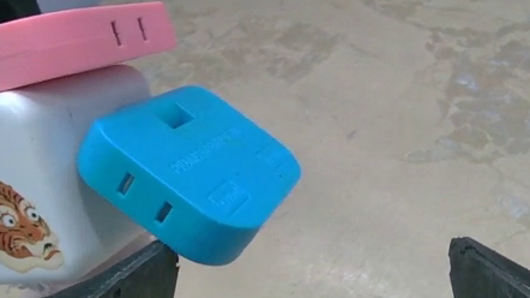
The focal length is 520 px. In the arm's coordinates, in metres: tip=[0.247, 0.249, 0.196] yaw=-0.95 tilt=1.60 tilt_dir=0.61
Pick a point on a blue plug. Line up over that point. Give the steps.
Blue plug: at (185, 173)
Going straight down, the gripper lands: below the image
Offset right in the image ≈ -0.028 m
Offset up in the image ≈ 0.009 m
Image right, in the arm's axes = (cos(yaw), sin(yaw)) = (cos(-0.95), sin(-0.95)) = (0.582, -0.813)
Image up, in the arm's axes = (-sin(yaw), cos(yaw)) = (0.813, 0.582)
Move = offset right * image right + offset up * image up = -0.028 * (0.582, -0.813) + 0.009 * (0.813, 0.582) = (-0.009, 0.028) m
New position = tip + move = (0.247, 0.249) + (-0.009, 0.028) = (0.238, 0.277) m
Length of the move = sqrt((-0.009)^2 + 0.028^2) = 0.029 m
Lined up before moving (within 0.02 m)? 0.029 >= 0.02, so no
